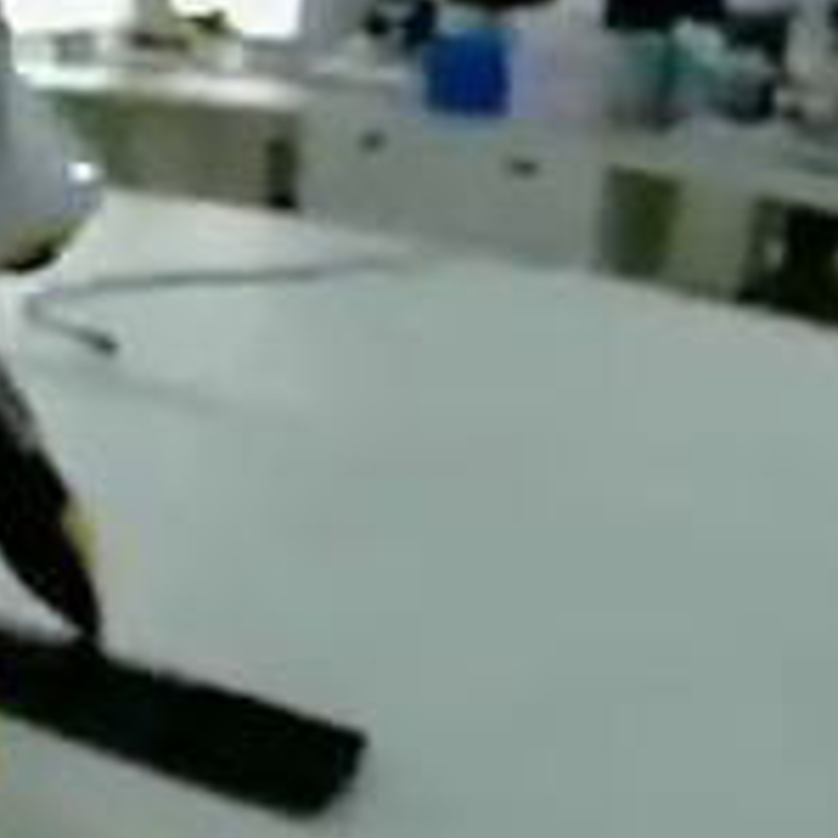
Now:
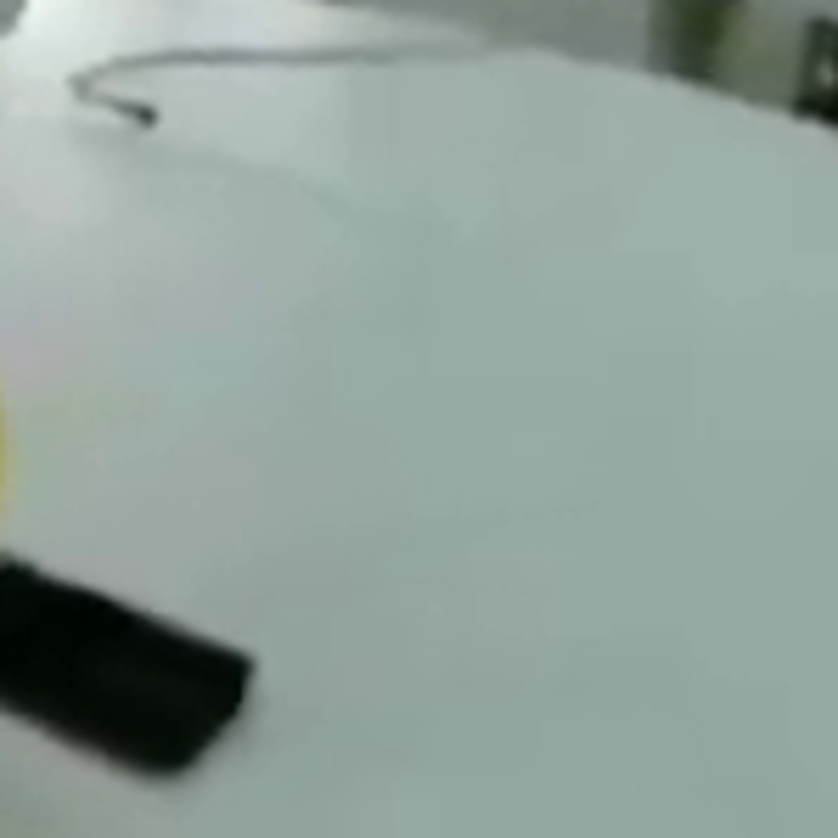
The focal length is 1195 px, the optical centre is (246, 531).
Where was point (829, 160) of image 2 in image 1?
[773, 344]
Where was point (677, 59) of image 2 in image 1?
[622, 256]
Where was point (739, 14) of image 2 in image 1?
[684, 200]
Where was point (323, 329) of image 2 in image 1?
[289, 551]
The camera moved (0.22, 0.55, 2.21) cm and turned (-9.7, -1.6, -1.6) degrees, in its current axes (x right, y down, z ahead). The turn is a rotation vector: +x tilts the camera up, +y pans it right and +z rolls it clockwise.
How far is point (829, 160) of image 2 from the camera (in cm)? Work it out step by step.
Same point in image 1: (773, 344)
Lens distortion: too large to triangulate
Estimated depth ≈ 86.1 cm
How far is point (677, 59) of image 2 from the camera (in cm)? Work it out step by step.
Same point in image 1: (622, 256)
Lens distortion: too large to triangulate
Estimated depth ≈ 258.1 cm
